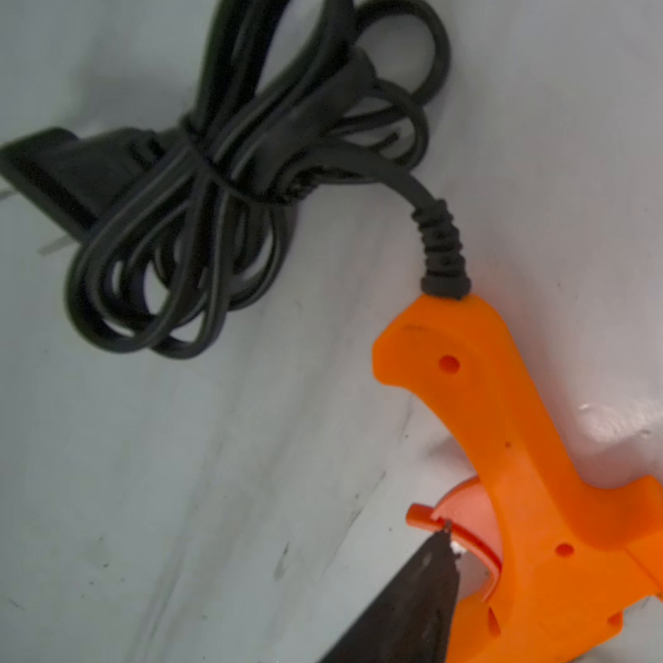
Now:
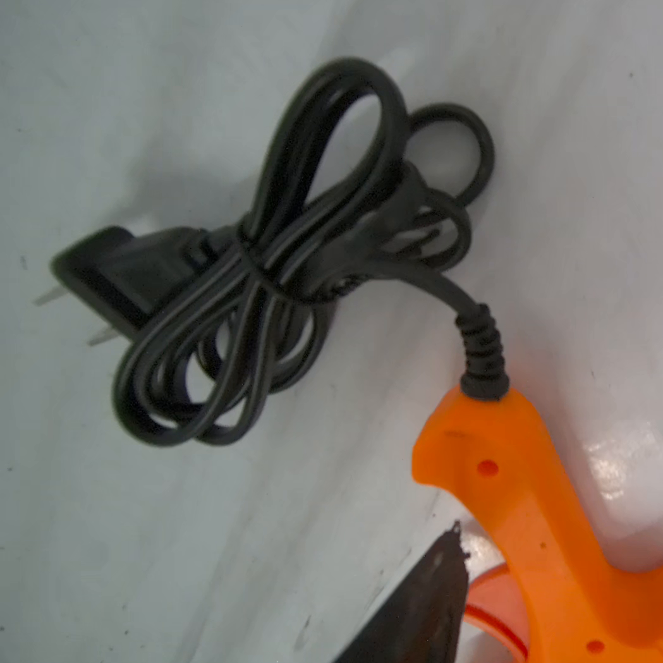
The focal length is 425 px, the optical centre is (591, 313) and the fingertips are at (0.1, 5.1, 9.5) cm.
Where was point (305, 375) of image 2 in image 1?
[269, 290]
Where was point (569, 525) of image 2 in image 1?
[534, 425]
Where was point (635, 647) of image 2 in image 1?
[603, 550]
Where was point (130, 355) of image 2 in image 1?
[80, 257]
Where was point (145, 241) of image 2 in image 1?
[90, 140]
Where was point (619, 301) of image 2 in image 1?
[581, 206]
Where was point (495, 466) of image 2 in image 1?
[457, 361]
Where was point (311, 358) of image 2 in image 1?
[273, 271]
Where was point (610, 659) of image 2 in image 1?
[579, 561]
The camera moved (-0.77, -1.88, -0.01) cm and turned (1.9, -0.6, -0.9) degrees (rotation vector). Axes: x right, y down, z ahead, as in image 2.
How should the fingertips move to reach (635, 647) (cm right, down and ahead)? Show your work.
Same point in image 1: (603, 550)
Lens distortion: small
Corrected for the turn = (603, 550) rotated by (-1.9, 0.6, 0.9) degrees = (604, 569)
Disparity in y = 569 - 647 = -78 px
Pixels from centre = 569 - 313 = 256 px
Depth = (focal length * move down - pixels from centre * move ahead) / disparity = (425 * (-1.88) - 256 * (-0.01)) / (-78) = (-799 - (-2.56)) / (-78) = -796.44 / (-78) = 10.2 cm
Right of the camera ~ 1.1 cm
Down from the camera ~ 7.5 cm
From the fingertips = (right, down, depth) - fingertips = (1.1, 7.5, 10.2) - (0.1, 5.1, 9.5) = (1.0, 2.4, 0.7) cm
If I closed now, would that point be between the fingertips? no
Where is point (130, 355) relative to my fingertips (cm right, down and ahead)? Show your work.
Same point in image 1: (80, 257)
Lens distortion: small
Corrected for the turn = (80, 257) rotated by (-1.9, 0.6, 0.9) degrees = (94, 264)
Disparity in y = 264 - 355 = -91 px
Pixels from centre = 264 - 313 = -49 px
Depth = (focal length * move down - pixels from centre * move ahead) / disparity = (425 * (-1.88) - (-49) * (-0.01)) / (-91) = (-799 - 0.49) / (-91) = -799.49 / (-91) = 8.8 cm
Right of the camera = (x - centre x) * depth / focal length = (130 - 591) * 8.8 / 425 = -9.5 cm
Down from the camera = (y - centre y) * depth / focal length = (355 - 313) * 8.8 / 425 = 0.9 cm
From the fingertips = (right, down, depth) - fingertips = (-9.5, 0.9, 8.8) - (0.1, 5.1, 9.5) = (-9.6, -4.2, -0.7) cm
If I closed now, would that point be between the fingertips? no
